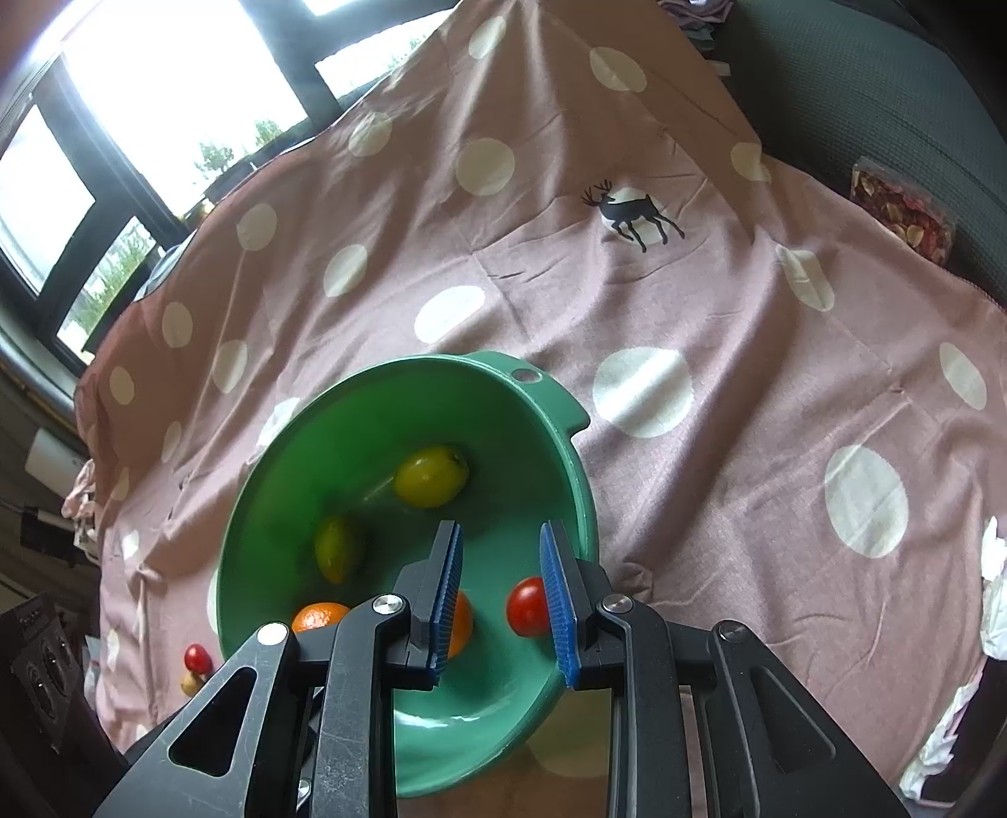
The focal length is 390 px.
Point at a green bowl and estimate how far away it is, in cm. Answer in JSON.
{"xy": [511, 421], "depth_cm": 18.1}
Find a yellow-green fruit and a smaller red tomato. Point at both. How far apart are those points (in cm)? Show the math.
Yellow-green fruit: at (432, 478), depth ≈ 21.3 cm
Smaller red tomato: at (526, 603), depth ≈ 16.0 cm
Difference in the image plane ≈ 7.1 cm
Depth difference = 21.3 − 16.0 = 5.3 cm
Straight-line distance = √(difference in the image plane² + depth difference²) = √(7.1² + 5.3²) = 8.9 cm
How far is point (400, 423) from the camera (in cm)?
22.1
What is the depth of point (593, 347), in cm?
25.6
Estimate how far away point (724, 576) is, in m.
0.158
